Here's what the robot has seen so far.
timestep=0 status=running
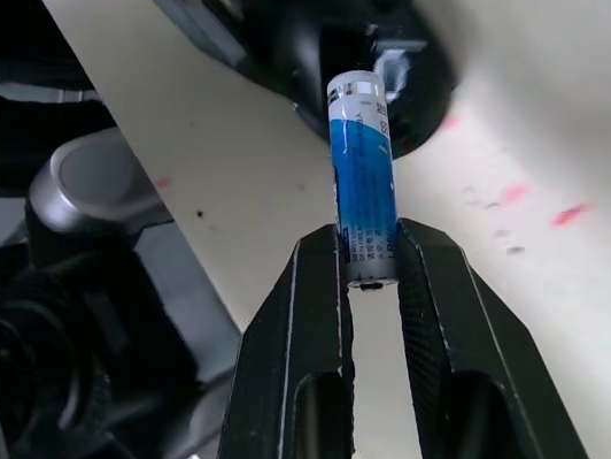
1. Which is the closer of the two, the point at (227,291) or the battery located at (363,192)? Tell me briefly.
Going with the battery located at (363,192).
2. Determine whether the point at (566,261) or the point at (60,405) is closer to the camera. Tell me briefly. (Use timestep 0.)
The nearer one is the point at (566,261).
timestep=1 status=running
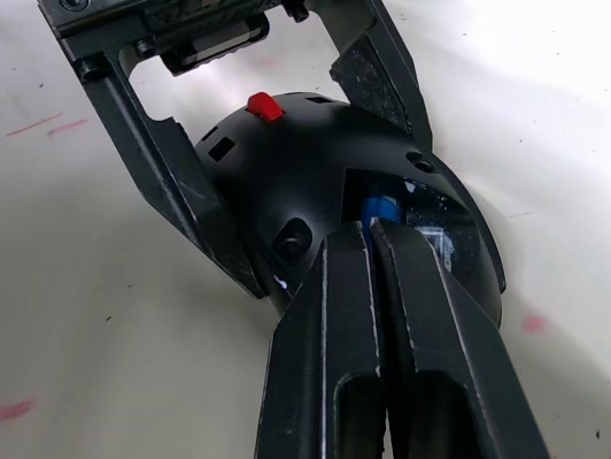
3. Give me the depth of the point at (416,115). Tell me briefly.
Around 0.125 meters.
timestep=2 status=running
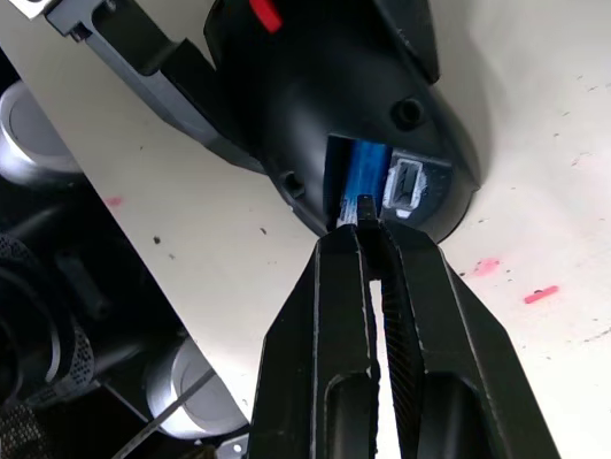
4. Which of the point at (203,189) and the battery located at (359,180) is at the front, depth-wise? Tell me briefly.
I'd say the battery located at (359,180).
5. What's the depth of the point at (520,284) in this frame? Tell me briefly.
Approximately 0.149 meters.
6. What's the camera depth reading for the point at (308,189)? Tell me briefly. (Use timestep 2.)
The point at (308,189) sits about 0.139 meters away.
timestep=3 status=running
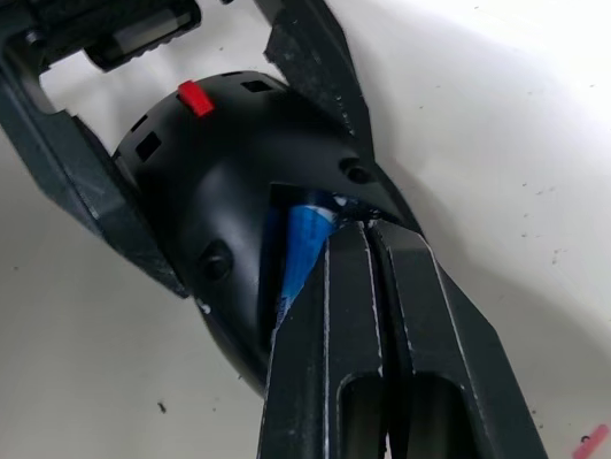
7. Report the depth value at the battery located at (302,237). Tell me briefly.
Its depth is about 0.101 meters.
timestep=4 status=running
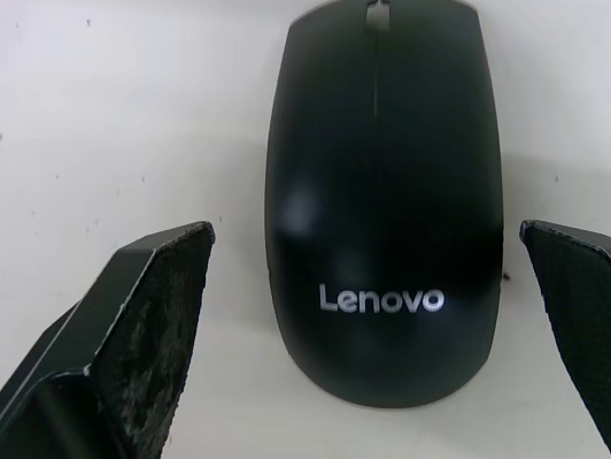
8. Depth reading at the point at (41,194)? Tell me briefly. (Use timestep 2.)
That's 0.353 meters.
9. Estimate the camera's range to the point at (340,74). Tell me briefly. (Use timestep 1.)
Roughly 0.140 meters.
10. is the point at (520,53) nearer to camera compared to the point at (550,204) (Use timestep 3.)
Nope.
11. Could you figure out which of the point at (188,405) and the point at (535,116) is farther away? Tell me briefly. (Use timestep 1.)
The point at (535,116) is the farther one.
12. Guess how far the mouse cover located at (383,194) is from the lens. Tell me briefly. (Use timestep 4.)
0.096 meters or so.
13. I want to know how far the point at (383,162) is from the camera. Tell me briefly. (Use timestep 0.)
Approximately 0.101 meters.
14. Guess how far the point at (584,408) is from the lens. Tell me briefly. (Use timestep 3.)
Close to 0.099 meters.
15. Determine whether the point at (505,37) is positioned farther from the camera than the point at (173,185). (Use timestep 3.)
Yep.
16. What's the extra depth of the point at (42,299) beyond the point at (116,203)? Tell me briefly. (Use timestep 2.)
Roughly 0.102 meters.
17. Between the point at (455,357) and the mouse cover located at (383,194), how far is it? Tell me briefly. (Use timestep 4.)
I get 0.038 meters.
